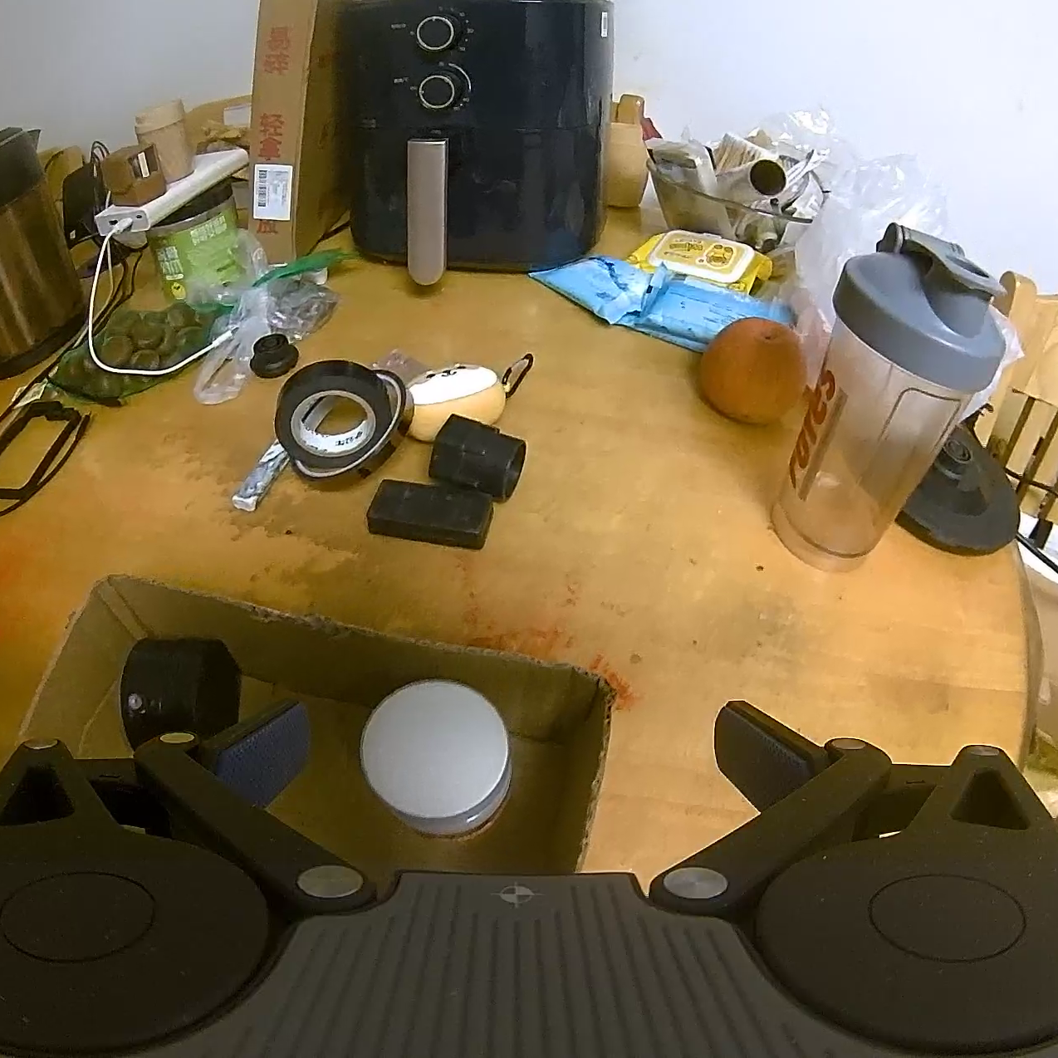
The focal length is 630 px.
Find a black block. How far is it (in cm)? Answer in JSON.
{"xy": [432, 515], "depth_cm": 35.3}
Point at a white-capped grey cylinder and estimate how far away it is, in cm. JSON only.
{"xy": [436, 756], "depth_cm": 21.2}
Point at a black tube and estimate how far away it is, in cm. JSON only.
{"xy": [477, 457], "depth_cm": 35.2}
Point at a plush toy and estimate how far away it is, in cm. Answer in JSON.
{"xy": [457, 399], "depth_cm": 38.3}
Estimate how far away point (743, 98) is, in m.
0.62
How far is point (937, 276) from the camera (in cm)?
20.4
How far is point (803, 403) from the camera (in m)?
0.44
